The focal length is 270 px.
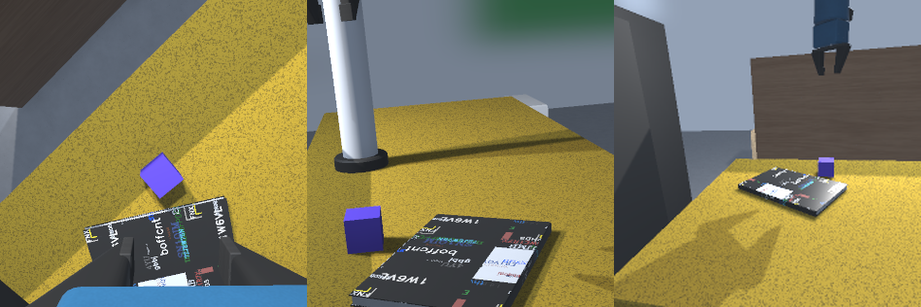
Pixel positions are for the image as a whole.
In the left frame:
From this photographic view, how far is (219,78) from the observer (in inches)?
13.84

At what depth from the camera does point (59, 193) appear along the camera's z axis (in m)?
0.36

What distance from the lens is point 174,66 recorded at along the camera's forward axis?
0.35m

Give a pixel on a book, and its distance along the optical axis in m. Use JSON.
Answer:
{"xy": [170, 243], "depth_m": 0.365}

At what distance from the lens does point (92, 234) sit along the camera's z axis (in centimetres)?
36.1

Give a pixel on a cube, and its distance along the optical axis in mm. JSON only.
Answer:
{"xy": [160, 175], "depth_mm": 326}

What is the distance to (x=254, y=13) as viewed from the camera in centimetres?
34.3

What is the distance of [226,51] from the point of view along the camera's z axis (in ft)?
1.14

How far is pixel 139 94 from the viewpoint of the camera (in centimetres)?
35.2
